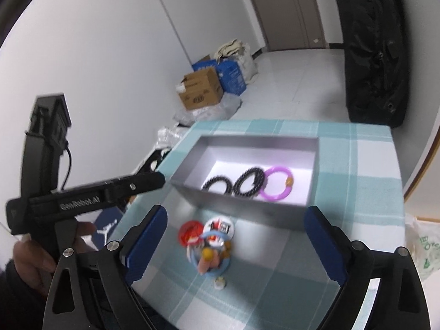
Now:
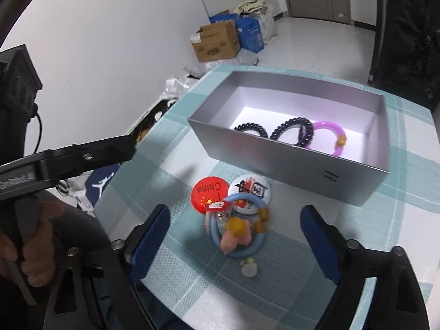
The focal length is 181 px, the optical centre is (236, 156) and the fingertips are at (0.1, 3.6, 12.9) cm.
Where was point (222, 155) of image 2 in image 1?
[198, 204]
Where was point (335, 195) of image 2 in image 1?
[281, 226]
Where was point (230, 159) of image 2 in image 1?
[204, 206]
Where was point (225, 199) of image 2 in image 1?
[201, 236]
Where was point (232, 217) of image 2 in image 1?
[205, 248]
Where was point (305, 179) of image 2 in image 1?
[255, 217]
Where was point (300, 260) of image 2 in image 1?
[257, 277]
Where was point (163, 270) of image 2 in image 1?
[161, 289]
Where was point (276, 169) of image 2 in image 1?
[236, 212]
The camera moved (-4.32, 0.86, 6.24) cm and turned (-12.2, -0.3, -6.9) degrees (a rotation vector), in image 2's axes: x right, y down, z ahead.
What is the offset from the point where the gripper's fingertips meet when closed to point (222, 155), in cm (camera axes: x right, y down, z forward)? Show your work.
Same point in image 1: (198, 204)
Lens distortion: too large to triangulate
Depth by eye: about 19.8 cm
Right of the camera = (x - centre x) * depth / focal length = (222 - 236) * 19.8 / 181 = -1.5 cm
Down from the camera = (y - centre y) * depth / focal length = (155 - 156) * 19.8 / 181 = -0.1 cm
Offset = (right, down, depth) - fingertips = (-1.5, -0.1, 19.8) - (0.1, 3.6, 12.9) = (-1.6, -3.7, 6.9) cm
Between the fingers? no
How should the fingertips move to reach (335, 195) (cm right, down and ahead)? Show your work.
Same point in image 1: (281, 226)
Lens distortion: too large to triangulate
Depth by eye: about 14.4 cm
Right of the camera: about 9.0 cm
Down from the camera: about 3.5 cm
Offset = (right, down, depth) - fingertips = (9.0, 3.5, 14.4) - (0.1, 3.6, 12.9) = (8.9, -0.1, 1.5) cm
Between the fingers? no
